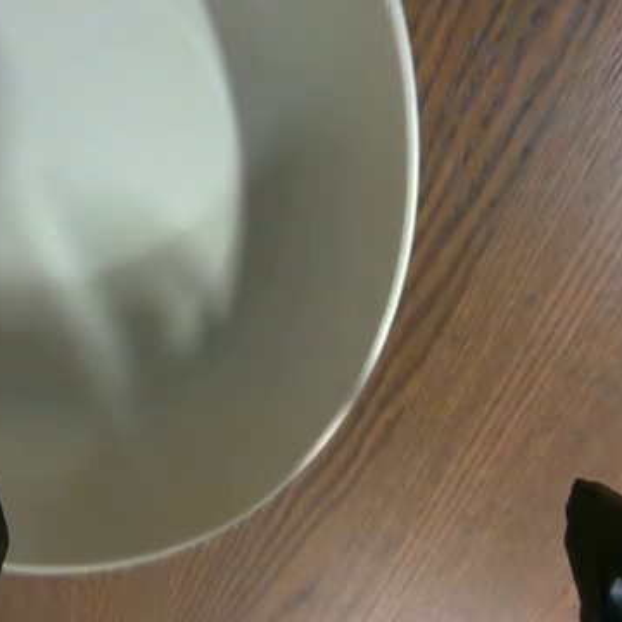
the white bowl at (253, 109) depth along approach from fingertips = 3.1 inches.
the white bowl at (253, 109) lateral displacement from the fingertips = Left by 0.2 inches.
